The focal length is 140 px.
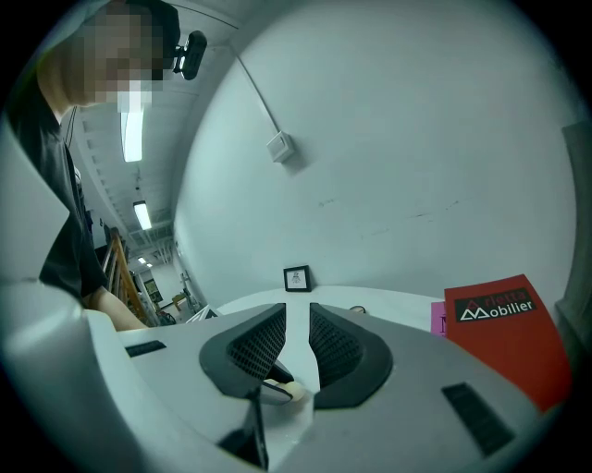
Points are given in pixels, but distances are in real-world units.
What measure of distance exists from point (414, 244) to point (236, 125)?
3.198ft

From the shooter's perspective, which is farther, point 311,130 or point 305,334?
point 311,130

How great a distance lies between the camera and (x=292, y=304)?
525 millimetres

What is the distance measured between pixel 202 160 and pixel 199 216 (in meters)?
0.582

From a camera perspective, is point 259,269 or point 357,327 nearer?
point 357,327

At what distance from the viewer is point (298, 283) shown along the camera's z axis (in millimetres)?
620

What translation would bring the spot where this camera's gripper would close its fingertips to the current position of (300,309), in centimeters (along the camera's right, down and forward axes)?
(2.1, 20.9, 36.2)

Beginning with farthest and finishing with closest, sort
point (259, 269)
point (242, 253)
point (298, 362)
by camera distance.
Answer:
point (242, 253), point (259, 269), point (298, 362)

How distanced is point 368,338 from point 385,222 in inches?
15.89

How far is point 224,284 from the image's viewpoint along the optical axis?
4.445ft

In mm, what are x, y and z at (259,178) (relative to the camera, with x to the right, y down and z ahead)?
(-175, -278, 627)

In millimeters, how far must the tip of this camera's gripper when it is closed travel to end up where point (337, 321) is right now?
43

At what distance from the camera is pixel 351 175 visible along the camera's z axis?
397mm

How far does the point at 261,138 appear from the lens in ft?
1.804

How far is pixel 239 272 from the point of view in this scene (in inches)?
40.92

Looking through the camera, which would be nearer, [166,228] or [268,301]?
[268,301]

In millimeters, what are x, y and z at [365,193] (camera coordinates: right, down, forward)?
(210, -131, 388)

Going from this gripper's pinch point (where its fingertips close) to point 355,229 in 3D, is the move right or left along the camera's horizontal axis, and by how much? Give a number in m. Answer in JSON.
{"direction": "right", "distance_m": 0.202}

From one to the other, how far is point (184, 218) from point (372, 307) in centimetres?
237.3

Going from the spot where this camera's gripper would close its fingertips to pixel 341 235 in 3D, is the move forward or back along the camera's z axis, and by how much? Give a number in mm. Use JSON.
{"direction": "forward", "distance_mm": 366}

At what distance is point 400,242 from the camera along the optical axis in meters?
0.363

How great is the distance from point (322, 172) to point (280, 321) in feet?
1.526

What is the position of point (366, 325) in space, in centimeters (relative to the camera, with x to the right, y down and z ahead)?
(4.2, 5.3, 7.0)

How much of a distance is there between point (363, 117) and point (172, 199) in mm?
3129

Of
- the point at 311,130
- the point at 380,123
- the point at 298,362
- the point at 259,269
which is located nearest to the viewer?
the point at 298,362

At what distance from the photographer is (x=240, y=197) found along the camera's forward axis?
0.754 m

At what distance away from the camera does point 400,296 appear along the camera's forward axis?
31.5 centimetres
